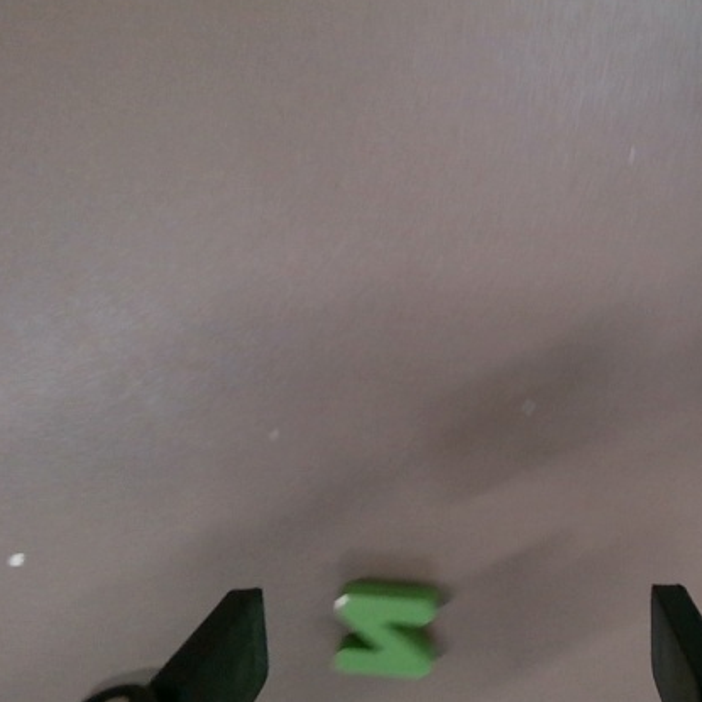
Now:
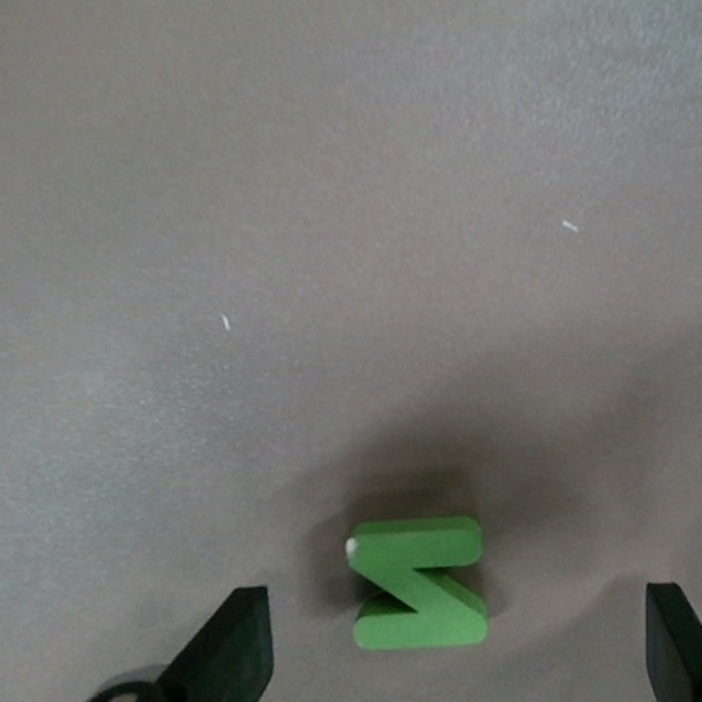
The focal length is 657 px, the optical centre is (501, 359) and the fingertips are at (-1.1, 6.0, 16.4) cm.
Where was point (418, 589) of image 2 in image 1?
[384, 638]
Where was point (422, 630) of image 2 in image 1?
[382, 665]
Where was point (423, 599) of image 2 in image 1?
[386, 645]
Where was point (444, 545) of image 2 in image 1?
[407, 610]
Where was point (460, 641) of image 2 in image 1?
[408, 677]
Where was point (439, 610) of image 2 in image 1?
[397, 654]
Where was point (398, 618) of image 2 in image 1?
[367, 654]
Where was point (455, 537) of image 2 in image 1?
[418, 604]
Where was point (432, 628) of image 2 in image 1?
[389, 665]
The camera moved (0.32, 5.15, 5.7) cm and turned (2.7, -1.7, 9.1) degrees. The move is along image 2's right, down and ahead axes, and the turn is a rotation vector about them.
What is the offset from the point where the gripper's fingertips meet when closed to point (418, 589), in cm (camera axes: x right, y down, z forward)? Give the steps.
Match in image 1: (384, 638)
Lens distortion: small
Corrected for the turn = (384, 638) rotated by (-2.7, 1.7, -9.1) degrees = (450, 688)
Parallax in y = 688 - 589 = 99 px
Pixels from centre = 688 - 359 = 329 px
Depth = (focal length * move down - pixels from centre * move ahead) / parallax = (657 * 5.15 - 329 * 5.7) / 99 = (3383.55 - 1875.3) / 99 = 1508.25 / 99 = 15.2 cm
Right of the camera = (x - centre x) * depth / focal length = (418 - 501) * 15.2 / 657 = -1.9 cm
Down from the camera = (y - centre y) * depth / focal length = (589 - 359) * 15.2 / 657 = 5.3 cm
From the fingertips = (right, down, depth) - fingertips = (-1.9, 5.3, 15.2) - (-1.1, 6.0, 16.4) = (-0.8, -0.7, -1.2) cm
Between the fingers? yes
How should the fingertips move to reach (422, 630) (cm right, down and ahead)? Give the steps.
Match in image 1: (382, 665)
Lens distortion: small
Corrected for the turn = (382, 665) rotated by (-2.7, 1.7, -9.1) degrees = (453, 716)
Parallax in y = 716 - 630 = 86 px
Pixels from centre = 716 - 359 = 357 px
Depth = (focal length * move down - pixels from centre * move ahead) / parallax = (657 * 5.15 - 357 * 5.7) / 86 = (3383.55 - 2034.9) / 86 = 1348.65 / 86 = 15.7 cm
Right of the camera = (x - centre x) * depth / focal length = (422 - 501) * 15.7 / 657 = -1.9 cm
Down from the camera = (y - centre y) * depth / focal length = (630 - 359) * 15.7 / 657 = 6.5 cm
From the fingertips = (right, down, depth) - fingertips = (-1.9, 6.5, 15.7) - (-1.1, 6.0, 16.4) = (-0.8, 0.5, -0.7) cm
Between the fingers? yes
